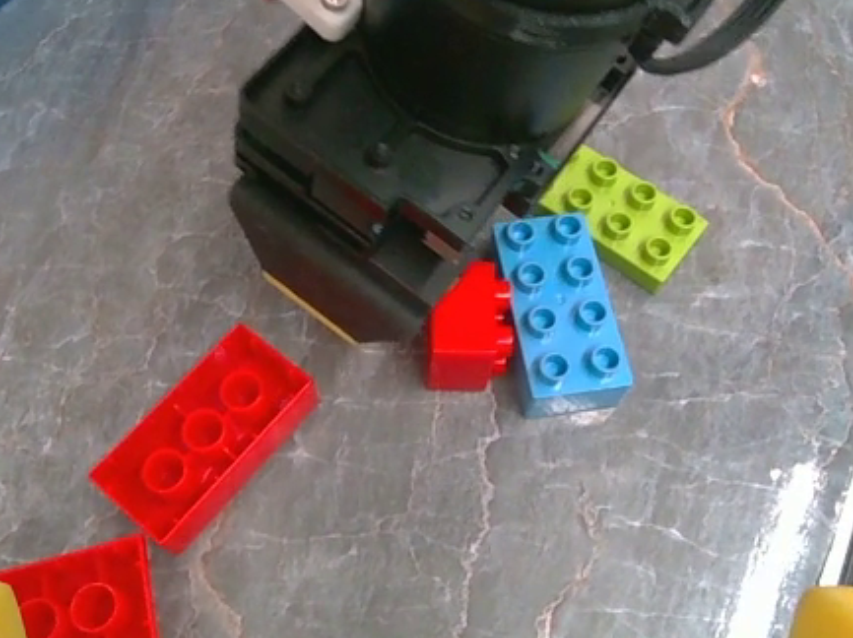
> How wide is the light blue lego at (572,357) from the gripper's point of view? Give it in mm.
About 31 millimeters
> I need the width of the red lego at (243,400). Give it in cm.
About 3.5 centimeters
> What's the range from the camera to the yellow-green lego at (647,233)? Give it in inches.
About 10.6 inches
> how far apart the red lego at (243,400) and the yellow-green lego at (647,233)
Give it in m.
About 0.149 meters
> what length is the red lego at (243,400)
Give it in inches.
About 2.5 inches
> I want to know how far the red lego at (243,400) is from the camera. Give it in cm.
About 23.7 centimeters
